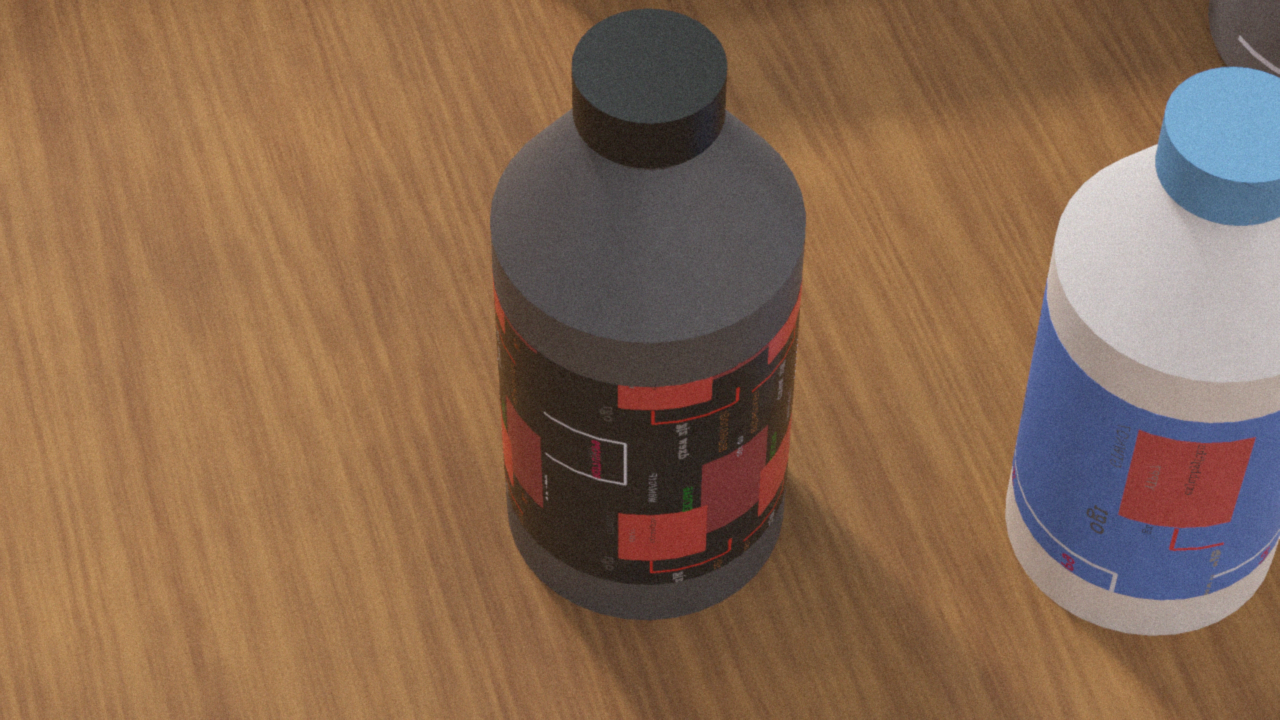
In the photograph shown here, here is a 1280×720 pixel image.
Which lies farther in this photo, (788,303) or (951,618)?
(951,618)

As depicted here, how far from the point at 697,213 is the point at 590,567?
109 millimetres

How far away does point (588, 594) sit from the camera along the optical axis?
642mm

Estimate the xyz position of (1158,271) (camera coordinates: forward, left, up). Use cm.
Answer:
(56.4, -10.3, 1.8)

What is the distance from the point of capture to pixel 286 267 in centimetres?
70.7

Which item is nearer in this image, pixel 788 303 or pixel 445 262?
pixel 788 303

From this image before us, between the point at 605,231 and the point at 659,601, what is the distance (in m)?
0.115

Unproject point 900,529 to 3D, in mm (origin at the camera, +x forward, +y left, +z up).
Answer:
(661, -61, -39)

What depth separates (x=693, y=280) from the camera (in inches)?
22.03

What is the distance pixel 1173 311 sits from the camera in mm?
564

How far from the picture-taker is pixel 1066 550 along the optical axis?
2.072ft

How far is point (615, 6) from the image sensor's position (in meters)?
0.761

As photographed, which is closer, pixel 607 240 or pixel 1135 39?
pixel 607 240

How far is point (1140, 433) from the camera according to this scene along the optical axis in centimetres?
58.6

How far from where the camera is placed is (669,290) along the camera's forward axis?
22.02 inches

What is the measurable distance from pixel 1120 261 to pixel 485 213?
20.1cm

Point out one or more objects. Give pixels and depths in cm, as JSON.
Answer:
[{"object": "bottle", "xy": [1161, 374], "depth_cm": 56.9}]

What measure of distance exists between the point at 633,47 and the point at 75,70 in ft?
0.811
